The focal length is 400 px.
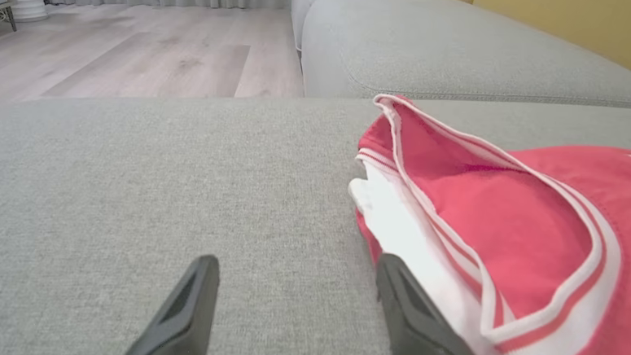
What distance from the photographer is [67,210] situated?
0.23 metres

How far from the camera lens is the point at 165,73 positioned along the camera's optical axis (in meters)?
1.79

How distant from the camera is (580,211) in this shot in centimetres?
17.7

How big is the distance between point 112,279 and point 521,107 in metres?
0.40

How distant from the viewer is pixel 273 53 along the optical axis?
219.7 cm

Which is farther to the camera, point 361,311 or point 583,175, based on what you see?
point 583,175

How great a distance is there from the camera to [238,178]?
258 mm

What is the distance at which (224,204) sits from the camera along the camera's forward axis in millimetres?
233

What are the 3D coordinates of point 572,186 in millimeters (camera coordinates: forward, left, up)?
(210, -131, -5)

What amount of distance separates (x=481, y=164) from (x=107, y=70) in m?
1.91

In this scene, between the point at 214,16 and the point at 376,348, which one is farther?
the point at 214,16

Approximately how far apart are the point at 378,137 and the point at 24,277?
0.674ft

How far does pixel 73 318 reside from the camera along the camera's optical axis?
16.0 cm

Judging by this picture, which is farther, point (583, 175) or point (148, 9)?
point (148, 9)

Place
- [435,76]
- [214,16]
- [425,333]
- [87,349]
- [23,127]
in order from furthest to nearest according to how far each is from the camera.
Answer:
[214,16] > [435,76] > [23,127] > [87,349] > [425,333]

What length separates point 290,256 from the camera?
19.9 cm

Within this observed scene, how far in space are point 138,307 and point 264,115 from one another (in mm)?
231

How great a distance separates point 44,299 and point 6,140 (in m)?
0.21

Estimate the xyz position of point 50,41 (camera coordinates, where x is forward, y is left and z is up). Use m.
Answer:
(2.213, 1.455, 0.745)

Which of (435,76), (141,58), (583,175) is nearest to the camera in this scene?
(583,175)

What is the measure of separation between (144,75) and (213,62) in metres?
0.35

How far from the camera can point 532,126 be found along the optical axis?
359 millimetres

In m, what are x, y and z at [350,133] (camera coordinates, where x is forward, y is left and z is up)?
(0.329, -0.028, 0.034)
